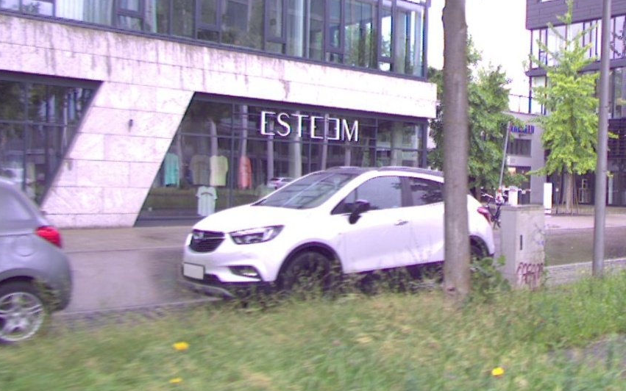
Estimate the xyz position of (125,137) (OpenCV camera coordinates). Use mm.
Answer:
(-4409, -1365, 18676)

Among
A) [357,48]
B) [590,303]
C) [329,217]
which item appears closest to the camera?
[590,303]

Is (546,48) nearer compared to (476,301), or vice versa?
(476,301)

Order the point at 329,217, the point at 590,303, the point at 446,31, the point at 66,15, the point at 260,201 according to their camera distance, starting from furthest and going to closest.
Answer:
the point at 66,15 > the point at 260,201 > the point at 329,217 > the point at 590,303 > the point at 446,31

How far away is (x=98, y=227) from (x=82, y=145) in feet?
6.17

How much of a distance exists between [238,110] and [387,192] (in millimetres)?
16879

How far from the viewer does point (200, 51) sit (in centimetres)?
1963

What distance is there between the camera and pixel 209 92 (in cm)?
1999

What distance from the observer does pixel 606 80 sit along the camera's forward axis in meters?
9.63

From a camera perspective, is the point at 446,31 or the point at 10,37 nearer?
the point at 446,31

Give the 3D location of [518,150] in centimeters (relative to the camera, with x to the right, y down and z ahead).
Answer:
(1239, -264, 4279)

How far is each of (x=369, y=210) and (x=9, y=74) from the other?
11718mm

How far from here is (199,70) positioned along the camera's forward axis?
64.5 feet

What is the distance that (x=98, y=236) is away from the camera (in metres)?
16.5

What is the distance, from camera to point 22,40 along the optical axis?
1737cm

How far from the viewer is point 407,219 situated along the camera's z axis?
890cm

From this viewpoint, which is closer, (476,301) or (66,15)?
(476,301)

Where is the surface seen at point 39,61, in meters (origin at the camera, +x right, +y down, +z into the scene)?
(-5.96, -2.88, 17.56)

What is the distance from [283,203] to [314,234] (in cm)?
62

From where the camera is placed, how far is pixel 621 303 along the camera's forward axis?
6689 millimetres

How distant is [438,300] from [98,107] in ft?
43.6

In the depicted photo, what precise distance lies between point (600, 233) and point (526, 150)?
35.4 meters

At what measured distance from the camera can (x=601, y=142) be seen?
9.68m
